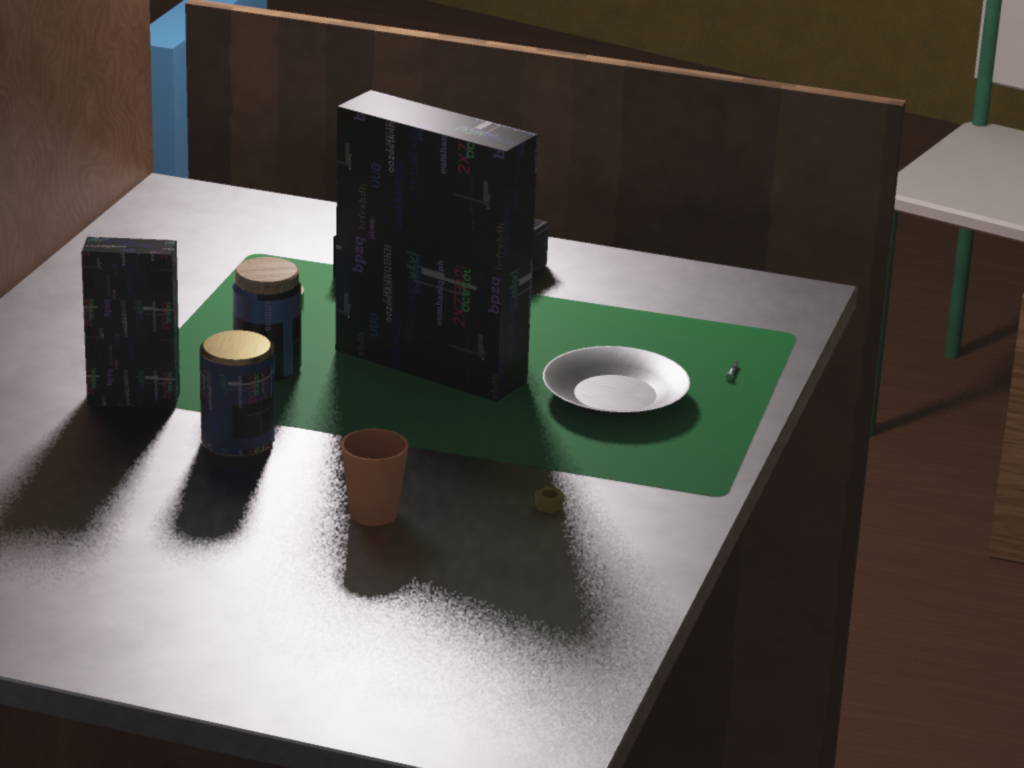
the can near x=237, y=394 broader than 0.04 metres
yes
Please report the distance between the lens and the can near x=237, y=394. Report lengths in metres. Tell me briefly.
Roughly 2.68 metres from the viewpoint.
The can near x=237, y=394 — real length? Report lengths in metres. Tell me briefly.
Somewhere around 0.13 metres.
